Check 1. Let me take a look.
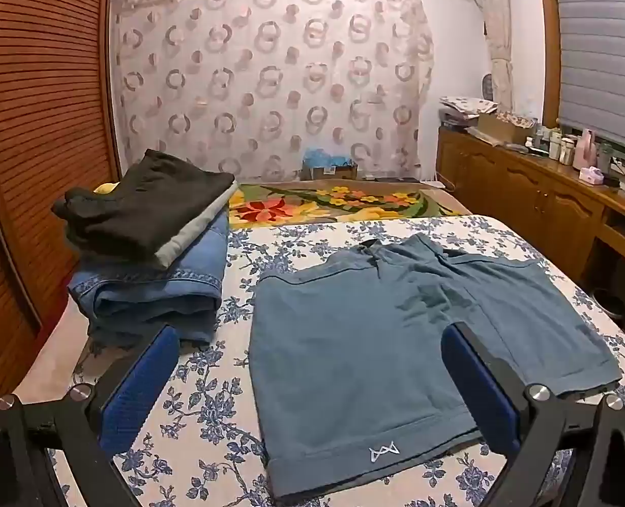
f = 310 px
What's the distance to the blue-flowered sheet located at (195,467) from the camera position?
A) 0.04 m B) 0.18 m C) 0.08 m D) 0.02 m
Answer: B
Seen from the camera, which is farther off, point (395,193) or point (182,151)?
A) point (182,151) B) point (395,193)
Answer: A
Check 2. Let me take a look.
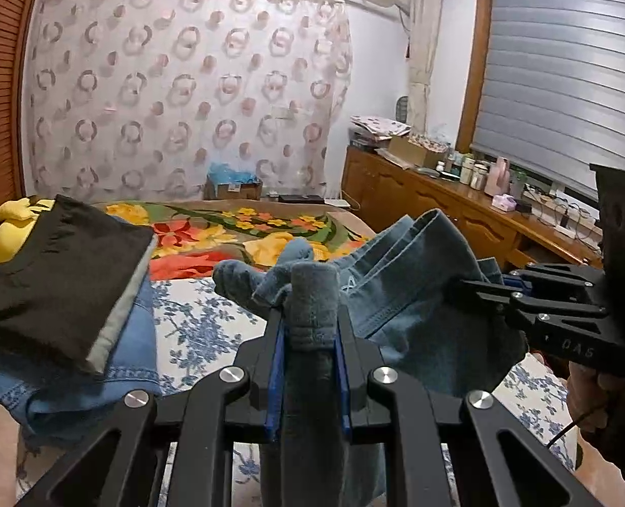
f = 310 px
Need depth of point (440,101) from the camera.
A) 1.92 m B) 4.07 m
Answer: A
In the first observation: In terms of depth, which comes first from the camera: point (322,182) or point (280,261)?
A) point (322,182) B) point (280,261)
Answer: B
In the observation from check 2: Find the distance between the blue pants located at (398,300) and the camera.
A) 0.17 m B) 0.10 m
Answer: A
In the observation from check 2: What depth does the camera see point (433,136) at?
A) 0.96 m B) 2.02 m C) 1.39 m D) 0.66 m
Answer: B
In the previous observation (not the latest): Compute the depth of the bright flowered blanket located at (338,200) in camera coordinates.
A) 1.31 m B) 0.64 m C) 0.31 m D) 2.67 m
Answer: A
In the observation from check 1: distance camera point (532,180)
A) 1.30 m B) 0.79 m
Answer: A
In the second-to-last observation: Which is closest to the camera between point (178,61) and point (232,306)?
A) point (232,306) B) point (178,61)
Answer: A
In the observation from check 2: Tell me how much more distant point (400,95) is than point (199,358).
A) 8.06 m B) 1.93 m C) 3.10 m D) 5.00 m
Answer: B
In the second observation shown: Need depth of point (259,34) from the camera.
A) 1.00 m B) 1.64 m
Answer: B
